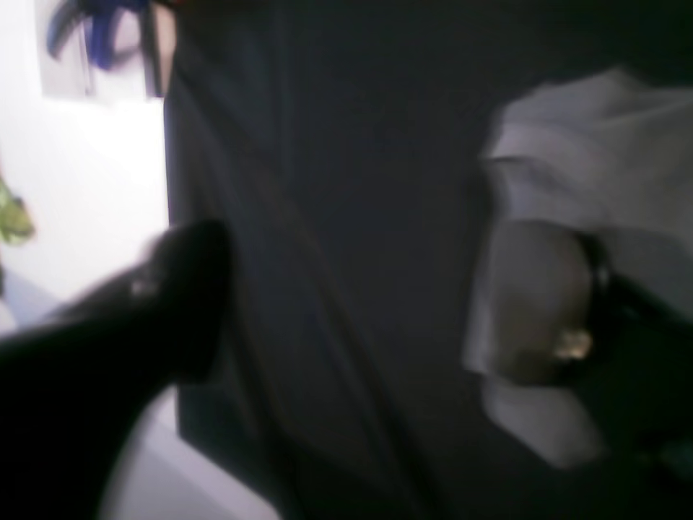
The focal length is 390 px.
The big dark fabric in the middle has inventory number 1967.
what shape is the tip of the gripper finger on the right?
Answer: blunt with rounded corners
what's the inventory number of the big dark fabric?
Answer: 1967
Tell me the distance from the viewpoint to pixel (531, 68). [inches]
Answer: approximately 8.1 in
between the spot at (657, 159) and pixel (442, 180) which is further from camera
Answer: pixel (442, 180)
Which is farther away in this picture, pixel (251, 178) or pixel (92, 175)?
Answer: pixel (92, 175)
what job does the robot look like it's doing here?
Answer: It seems to be handling or folding cloth.
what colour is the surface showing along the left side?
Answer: The surface on the left is white.
